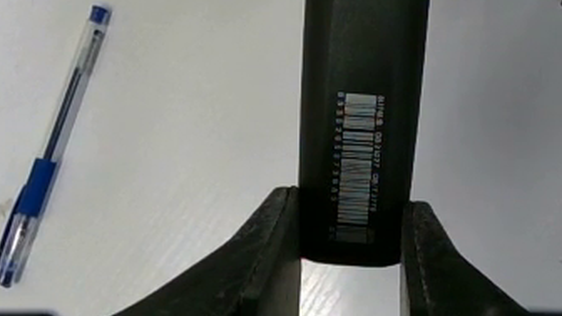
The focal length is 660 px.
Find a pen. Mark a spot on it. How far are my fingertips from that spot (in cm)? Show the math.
Where the fingertips would meet: pixel (352, 211), depth ≈ 14.9 cm
Pen: pixel (24, 216), depth ≈ 32.8 cm
Forward = object depth - fingertip depth = 32.8 - 14.9 = 17.9 cm
Right of the fingertips ≈ -17.2 cm
Down from the fingertips ≈ 2.3 cm
Total distance = √(forward² + right² + down²) = √(17.9² + (-17.2)² + 2.3²) = 24.9 cm
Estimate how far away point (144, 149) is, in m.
0.339
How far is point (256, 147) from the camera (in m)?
0.340
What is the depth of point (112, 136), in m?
0.340
